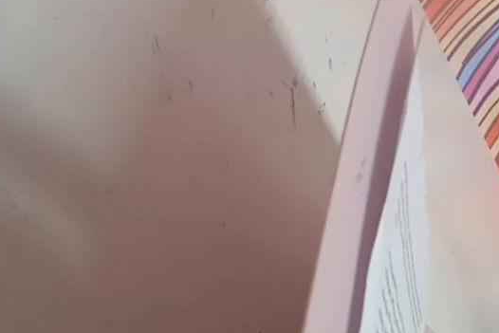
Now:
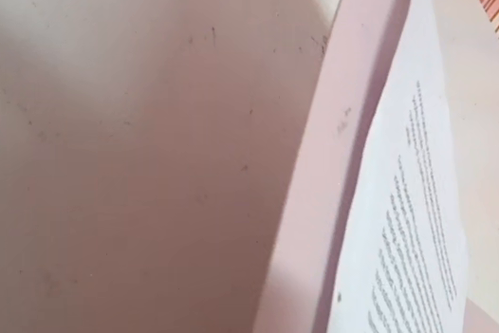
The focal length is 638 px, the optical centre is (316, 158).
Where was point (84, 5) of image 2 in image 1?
[65, 71]
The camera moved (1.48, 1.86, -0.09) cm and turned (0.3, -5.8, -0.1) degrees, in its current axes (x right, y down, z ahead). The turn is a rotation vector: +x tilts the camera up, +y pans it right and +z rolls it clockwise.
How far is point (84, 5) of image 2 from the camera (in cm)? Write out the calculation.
In image 1: (65, 71)
Lens distortion: small, but non-square pixels can throw off triangulation
Estimated depth ≈ 17.5 cm
